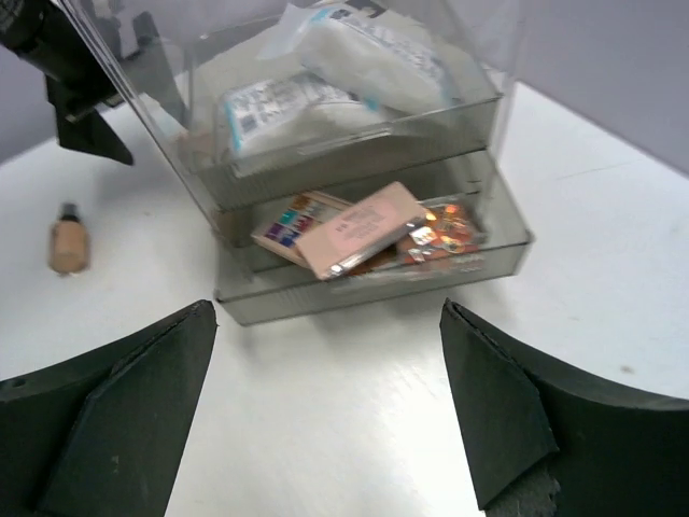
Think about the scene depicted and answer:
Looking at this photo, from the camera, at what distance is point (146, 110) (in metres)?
0.276

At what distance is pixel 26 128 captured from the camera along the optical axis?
2.089 ft

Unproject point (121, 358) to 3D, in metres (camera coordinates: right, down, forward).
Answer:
(-0.049, 0.020, 0.092)

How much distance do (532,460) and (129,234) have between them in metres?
0.524

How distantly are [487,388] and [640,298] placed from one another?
1.178 ft

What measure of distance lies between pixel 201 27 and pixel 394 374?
636 millimetres

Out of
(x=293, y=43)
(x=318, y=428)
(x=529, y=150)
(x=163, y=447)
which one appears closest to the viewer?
(x=163, y=447)

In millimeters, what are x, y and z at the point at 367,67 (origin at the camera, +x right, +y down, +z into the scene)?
(18, -155, 329)

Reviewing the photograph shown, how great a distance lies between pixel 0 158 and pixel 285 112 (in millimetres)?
567

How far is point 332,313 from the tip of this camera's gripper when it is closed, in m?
0.264

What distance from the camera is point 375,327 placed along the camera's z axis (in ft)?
1.307

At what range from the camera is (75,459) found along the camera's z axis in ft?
0.241

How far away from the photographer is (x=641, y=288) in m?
0.382

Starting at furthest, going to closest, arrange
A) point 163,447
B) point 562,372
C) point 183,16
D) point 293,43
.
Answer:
point 183,16, point 293,43, point 163,447, point 562,372

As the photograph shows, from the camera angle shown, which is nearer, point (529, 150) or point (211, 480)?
point (211, 480)

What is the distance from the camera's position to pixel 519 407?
84mm

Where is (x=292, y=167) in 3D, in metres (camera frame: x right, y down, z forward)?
(-0.040, -0.074, 0.320)

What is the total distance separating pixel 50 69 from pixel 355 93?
0.282 meters

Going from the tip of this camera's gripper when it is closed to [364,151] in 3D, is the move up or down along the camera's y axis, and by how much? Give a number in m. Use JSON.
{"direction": "up", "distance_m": 0.104}

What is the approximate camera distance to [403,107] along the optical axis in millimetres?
346

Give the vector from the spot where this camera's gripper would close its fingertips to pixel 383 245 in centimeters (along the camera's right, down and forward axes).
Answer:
(3.8, -3.3, 19.6)

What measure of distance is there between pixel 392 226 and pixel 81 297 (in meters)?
0.360

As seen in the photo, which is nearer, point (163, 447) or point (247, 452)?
point (163, 447)

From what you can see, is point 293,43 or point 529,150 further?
point 529,150

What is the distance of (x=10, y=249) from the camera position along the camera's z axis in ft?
1.709

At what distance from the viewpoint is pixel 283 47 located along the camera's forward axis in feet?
1.079

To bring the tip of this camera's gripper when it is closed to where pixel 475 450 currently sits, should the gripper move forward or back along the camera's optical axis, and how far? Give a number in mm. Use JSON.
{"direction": "back", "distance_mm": 38}
